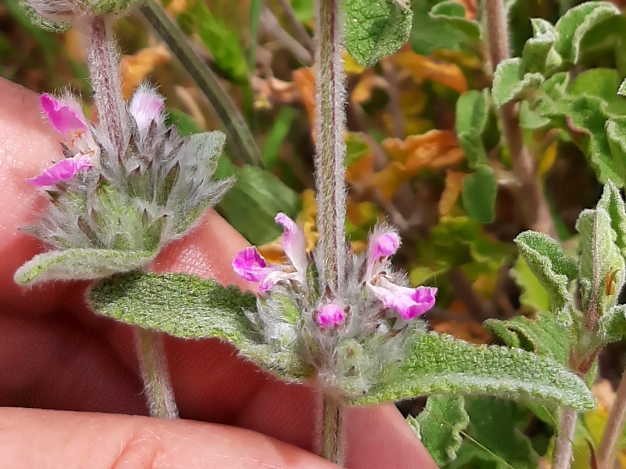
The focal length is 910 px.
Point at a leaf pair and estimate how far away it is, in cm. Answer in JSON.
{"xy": [280, 359], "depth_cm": 9.9}
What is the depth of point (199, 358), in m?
0.144
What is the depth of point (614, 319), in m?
0.104
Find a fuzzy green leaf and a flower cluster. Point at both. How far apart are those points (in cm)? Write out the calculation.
Fuzzy green leaf: at (478, 375), depth: about 9.3 cm
Flower cluster: at (126, 178), depth: about 10.8 cm
Offset across the image: about 4.4 cm
Depth offset = 10.8 - 9.3 = 1.5 cm
Straight-line distance = sqrt(offset across the image^2 + depth offset^2) = sqrt(4.4^2 + 1.5^2) = 4.6 cm
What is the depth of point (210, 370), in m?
0.145
